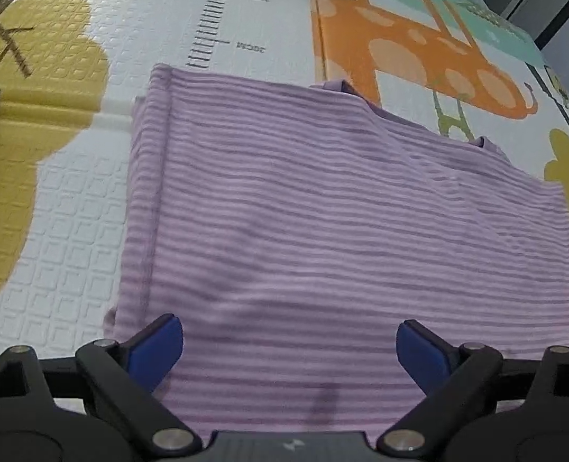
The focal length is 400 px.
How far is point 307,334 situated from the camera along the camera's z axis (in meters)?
0.215

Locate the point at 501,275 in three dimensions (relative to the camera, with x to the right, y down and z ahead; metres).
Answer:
(0.176, 0.037, 0.285)

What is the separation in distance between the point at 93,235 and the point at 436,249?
9.18 inches

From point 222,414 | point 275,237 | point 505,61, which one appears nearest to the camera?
point 222,414

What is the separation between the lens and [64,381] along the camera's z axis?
0.076m

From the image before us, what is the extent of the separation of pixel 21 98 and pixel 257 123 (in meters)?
0.193

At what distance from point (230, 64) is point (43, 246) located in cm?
22.0

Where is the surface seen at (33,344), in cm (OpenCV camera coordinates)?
(-13.9, 6.3, 18.1)

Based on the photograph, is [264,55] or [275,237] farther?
[264,55]

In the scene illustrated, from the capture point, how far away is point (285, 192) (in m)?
0.260

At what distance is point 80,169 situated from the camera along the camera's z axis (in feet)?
0.782

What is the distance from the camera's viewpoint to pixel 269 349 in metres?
0.207

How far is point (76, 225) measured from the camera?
0.724ft

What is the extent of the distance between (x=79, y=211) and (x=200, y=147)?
0.299 ft

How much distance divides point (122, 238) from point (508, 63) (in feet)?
2.204

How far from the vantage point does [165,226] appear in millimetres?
212

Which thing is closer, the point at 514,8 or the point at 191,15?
the point at 191,15

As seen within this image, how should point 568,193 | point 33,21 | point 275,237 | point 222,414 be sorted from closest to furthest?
point 222,414 < point 275,237 < point 33,21 < point 568,193

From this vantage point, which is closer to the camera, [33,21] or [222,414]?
[222,414]

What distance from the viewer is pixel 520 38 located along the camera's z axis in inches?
27.35

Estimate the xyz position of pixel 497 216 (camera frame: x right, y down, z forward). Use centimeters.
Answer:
(19.5, -1.3, 32.4)

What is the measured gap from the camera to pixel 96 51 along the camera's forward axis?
0.958 ft

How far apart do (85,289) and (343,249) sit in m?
0.160
